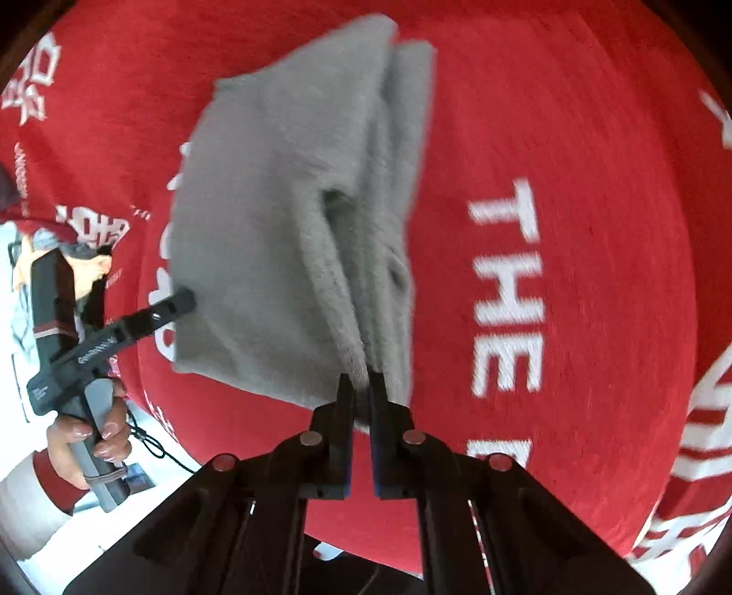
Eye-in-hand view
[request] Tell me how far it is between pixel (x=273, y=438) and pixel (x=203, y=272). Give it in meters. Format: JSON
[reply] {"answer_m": 0.140}
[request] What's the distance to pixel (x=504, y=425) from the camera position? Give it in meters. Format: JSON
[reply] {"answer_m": 0.123}
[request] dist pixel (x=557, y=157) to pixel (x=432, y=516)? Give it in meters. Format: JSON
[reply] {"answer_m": 0.158}
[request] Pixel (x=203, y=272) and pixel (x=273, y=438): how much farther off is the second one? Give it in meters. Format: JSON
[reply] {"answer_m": 0.028}
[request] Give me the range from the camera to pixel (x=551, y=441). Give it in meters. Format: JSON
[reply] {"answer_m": 0.110}
